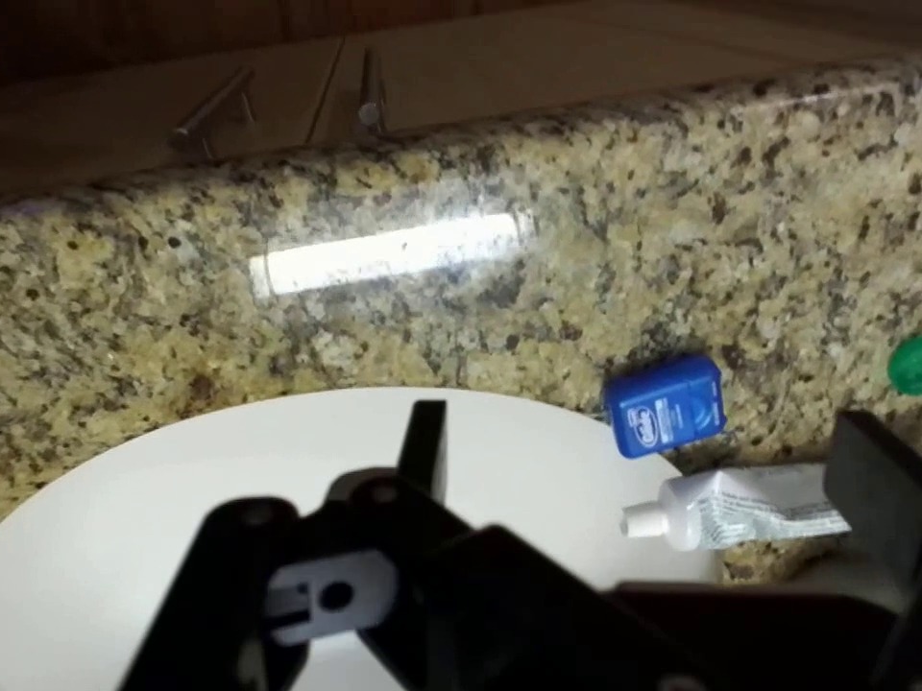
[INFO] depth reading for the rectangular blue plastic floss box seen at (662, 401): 31.6 centimetres
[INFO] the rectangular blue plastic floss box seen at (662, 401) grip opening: 5.1 centimetres
